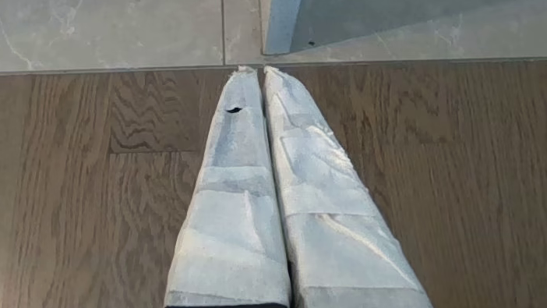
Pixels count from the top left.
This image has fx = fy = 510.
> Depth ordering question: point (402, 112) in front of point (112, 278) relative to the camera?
nope
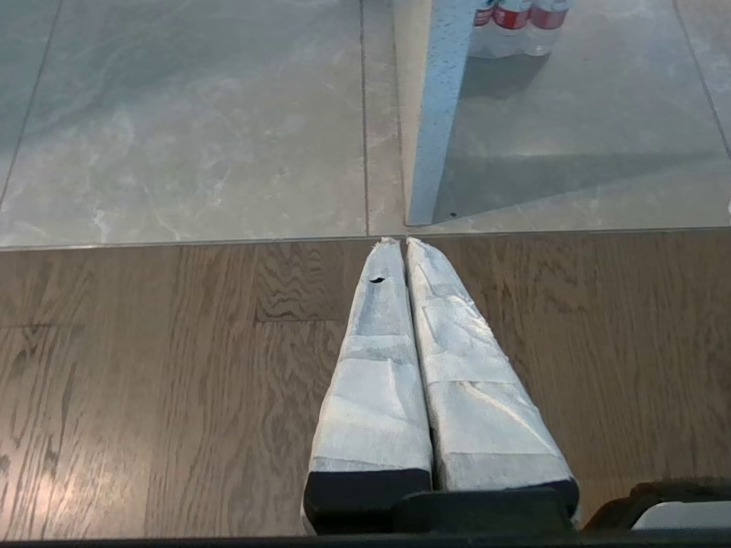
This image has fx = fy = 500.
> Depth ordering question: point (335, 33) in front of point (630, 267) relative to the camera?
nope
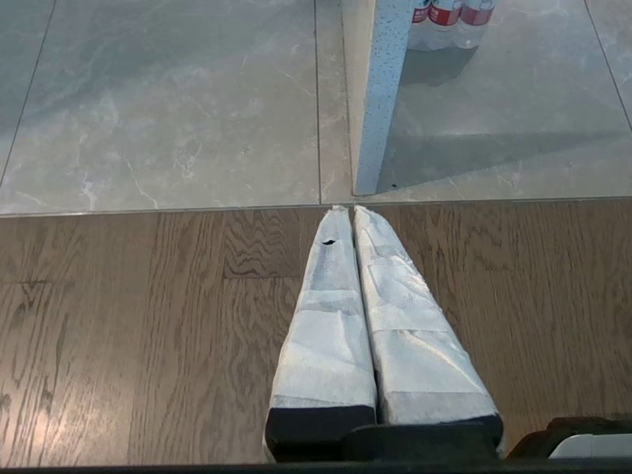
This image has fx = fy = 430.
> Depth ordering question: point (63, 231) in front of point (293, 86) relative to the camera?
yep
